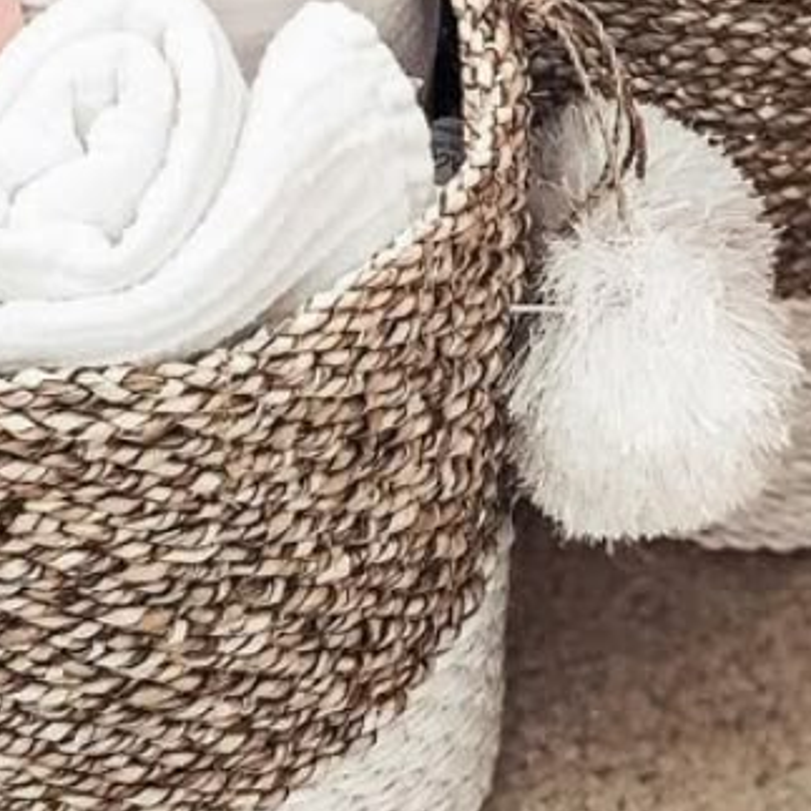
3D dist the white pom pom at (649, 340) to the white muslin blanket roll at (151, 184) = 18 centimetres
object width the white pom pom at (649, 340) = 8 centimetres
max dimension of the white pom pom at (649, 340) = 13 centimetres
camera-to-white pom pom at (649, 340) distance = 126 centimetres
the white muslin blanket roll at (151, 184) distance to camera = 118 centimetres
